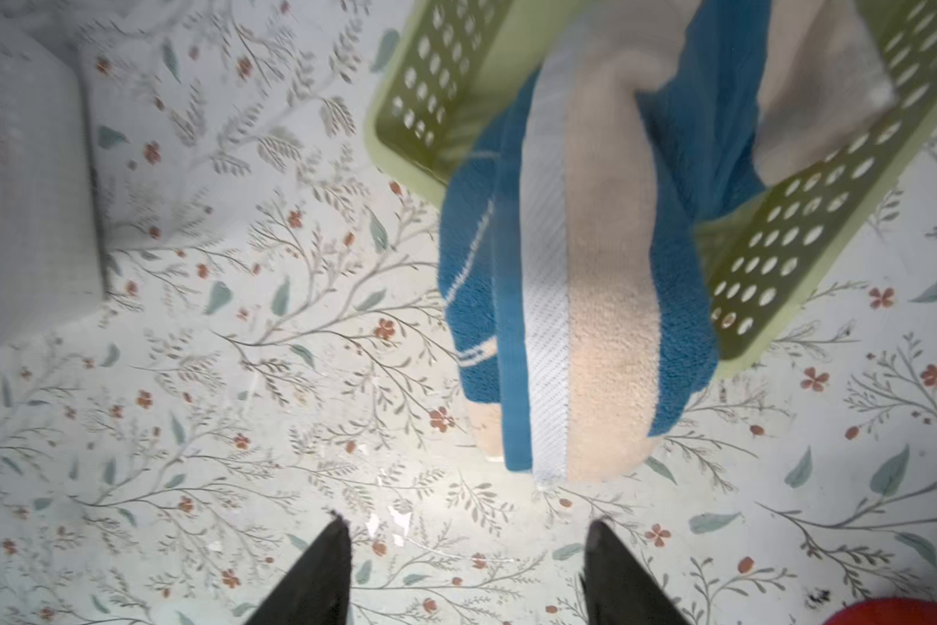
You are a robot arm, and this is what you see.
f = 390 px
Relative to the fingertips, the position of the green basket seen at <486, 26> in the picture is higher.
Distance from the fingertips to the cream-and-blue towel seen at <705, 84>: 18cm.
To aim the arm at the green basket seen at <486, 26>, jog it 1cm right and 13cm up.
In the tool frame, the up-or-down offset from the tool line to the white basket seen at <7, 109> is 9cm up.
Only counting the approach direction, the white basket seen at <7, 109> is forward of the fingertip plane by 25cm.
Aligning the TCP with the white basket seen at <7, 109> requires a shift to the left.
